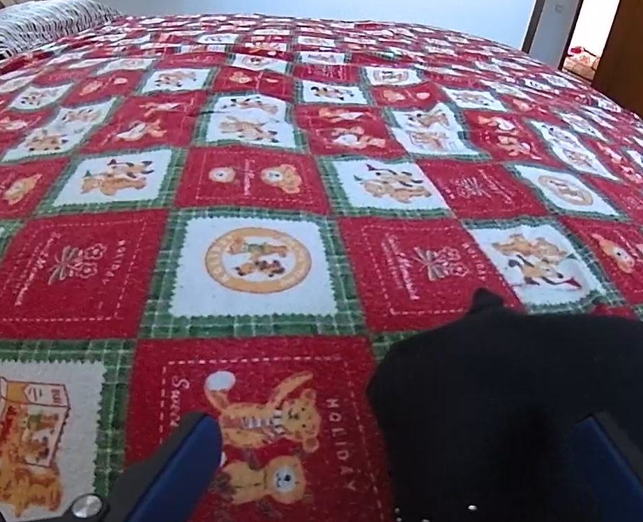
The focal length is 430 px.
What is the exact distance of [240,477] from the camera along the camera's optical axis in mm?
125

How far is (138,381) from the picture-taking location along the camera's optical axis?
14.7 centimetres

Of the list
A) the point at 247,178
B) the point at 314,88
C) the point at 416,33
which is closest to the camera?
the point at 247,178

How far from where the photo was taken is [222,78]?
1.552 ft

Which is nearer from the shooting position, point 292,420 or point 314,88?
point 292,420

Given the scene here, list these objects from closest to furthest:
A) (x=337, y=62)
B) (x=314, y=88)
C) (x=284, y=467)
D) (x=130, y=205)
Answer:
(x=284, y=467) < (x=130, y=205) < (x=314, y=88) < (x=337, y=62)

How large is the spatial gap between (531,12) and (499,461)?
9.079 ft

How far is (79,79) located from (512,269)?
0.581 meters

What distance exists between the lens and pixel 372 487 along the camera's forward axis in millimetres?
126

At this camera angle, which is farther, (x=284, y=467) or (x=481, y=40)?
(x=481, y=40)

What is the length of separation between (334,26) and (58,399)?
48.20 inches

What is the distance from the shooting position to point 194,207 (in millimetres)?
240

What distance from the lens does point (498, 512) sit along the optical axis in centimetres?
9.6

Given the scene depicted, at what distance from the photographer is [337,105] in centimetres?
46.0

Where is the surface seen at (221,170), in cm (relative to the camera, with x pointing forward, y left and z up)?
(28.2, 6.9, 6.1)

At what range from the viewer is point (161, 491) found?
80 millimetres

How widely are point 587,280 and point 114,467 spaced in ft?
0.855

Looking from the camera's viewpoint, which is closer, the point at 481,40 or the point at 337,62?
the point at 337,62

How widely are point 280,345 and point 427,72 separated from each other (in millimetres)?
571

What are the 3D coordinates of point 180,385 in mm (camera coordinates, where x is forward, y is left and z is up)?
(148, 54, -45)

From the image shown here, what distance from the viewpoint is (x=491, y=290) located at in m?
0.216

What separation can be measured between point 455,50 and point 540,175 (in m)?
0.779

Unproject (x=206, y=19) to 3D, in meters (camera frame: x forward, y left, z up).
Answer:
(1.064, 0.356, 0.692)
